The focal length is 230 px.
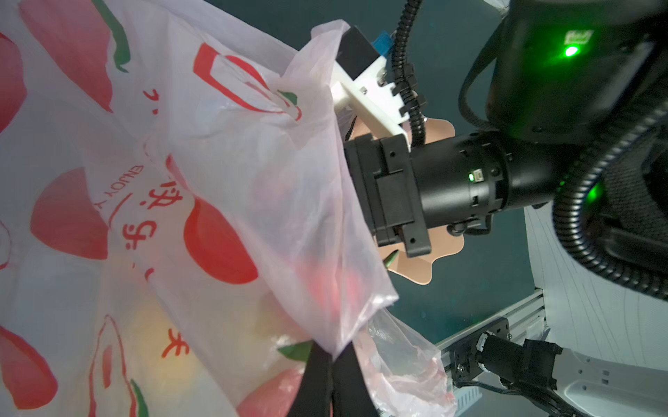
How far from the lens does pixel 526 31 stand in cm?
9.4

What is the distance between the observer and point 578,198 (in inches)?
4.46

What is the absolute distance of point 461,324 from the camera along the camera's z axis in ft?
1.51

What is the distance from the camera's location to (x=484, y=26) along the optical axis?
1.882ft

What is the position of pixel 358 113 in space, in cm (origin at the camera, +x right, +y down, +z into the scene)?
(2.2, -6.2, 16.6)

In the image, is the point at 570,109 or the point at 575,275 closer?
the point at 570,109

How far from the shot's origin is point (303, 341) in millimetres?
92

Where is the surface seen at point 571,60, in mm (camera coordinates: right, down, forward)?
(89, -50, 85)

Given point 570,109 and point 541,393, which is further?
point 541,393

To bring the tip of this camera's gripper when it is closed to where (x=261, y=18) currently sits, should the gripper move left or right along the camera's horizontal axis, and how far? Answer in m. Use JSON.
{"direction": "left", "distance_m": 0.082}

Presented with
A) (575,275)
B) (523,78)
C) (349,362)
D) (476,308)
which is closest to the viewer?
(349,362)

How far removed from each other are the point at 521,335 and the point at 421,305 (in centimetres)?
37.7

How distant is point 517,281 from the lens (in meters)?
0.58

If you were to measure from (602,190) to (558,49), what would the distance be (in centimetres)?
7.2

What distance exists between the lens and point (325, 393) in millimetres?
65

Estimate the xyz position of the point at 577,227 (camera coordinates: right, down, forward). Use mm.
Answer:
(131, 10, 122)

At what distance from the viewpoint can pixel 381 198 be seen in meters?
0.13

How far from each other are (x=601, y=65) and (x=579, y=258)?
0.324ft

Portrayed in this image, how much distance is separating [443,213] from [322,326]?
103mm

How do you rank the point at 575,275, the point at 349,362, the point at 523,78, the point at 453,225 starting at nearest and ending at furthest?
the point at 349,362
the point at 523,78
the point at 453,225
the point at 575,275

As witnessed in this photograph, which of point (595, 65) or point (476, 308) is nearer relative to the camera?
point (595, 65)

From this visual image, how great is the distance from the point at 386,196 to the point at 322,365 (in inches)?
3.39

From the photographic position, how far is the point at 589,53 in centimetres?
8.3

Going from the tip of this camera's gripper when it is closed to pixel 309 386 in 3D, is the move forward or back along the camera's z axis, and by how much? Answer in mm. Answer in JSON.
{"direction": "back", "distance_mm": 28}

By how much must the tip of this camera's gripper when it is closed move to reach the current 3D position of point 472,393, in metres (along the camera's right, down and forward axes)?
(0.280, 0.286, 0.352)

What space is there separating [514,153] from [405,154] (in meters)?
0.06

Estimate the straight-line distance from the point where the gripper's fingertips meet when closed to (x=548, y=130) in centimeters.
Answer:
13.1
